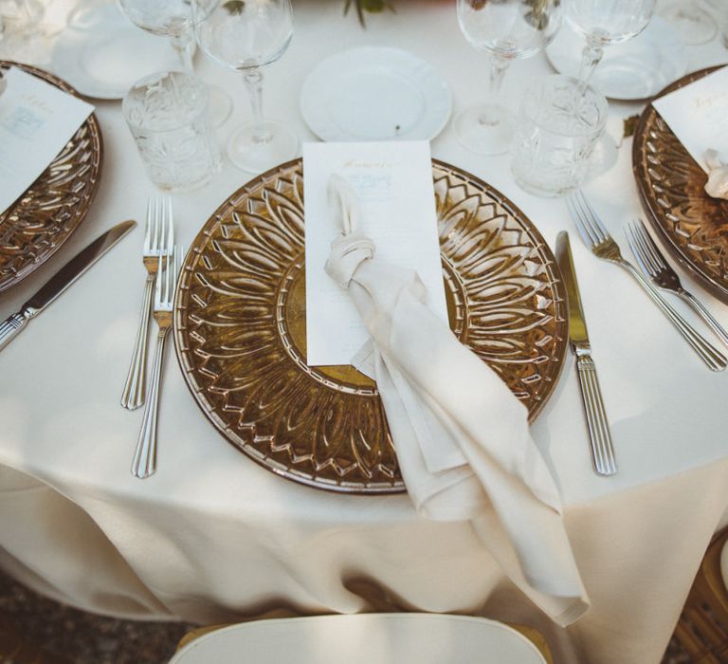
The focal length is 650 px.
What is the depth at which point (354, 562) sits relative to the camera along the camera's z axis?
646 millimetres

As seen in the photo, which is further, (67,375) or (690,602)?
(690,602)

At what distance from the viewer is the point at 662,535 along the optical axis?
638 millimetres

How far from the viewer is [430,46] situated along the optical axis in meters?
0.90

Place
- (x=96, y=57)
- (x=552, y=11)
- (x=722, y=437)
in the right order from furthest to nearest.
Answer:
(x=96, y=57) → (x=552, y=11) → (x=722, y=437)

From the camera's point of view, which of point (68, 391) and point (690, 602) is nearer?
point (68, 391)

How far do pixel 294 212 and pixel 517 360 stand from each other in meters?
0.29

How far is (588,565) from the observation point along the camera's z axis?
663 mm

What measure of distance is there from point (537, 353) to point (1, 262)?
0.56 meters

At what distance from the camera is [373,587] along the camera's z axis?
0.70 m

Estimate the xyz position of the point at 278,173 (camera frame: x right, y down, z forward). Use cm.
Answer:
(-10, -18, 73)

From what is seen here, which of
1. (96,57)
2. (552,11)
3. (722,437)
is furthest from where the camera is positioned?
(96,57)

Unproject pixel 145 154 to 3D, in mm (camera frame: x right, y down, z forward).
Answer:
(-248, -202, 738)

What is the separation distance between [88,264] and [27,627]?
0.81 meters

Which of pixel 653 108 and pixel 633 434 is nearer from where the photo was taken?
pixel 633 434

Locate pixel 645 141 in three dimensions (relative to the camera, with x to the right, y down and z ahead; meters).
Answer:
(0.33, -0.23, 0.77)

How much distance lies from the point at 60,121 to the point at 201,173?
18 centimetres

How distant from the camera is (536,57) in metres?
0.89

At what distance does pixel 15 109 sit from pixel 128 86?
0.45 ft

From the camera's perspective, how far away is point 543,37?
746 millimetres

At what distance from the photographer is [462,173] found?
73cm

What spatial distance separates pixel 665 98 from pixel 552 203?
0.20m

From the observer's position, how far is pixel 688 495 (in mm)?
608
